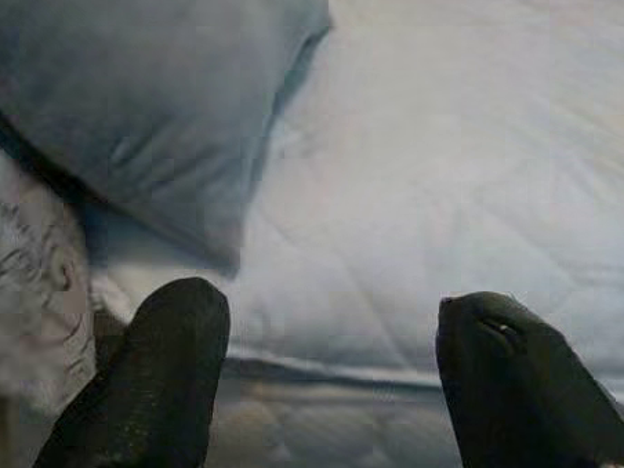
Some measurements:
Q1. Camera-to-point at (562, 308) range? Roughly is fine.
A1. It's 0.40 m away.

Q2. How far into the scene is the point at (130, 180), counting from the camera? Roughly is fine.
A2. Approximately 0.34 m.

Q3. How far apart, point to point, are the point at (95, 20) and the point at (191, 341)? Roughly is fine.
A3. Roughly 0.27 m in a straight line.

Q4. Which is nearer to the camera, would you say: the point at (95, 20) or the point at (188, 224)?
A4. Should be the point at (95, 20).

Q5. Which has the larger depth value, the point at (557, 289) or the point at (421, 72)?
A5. It would be the point at (421, 72).

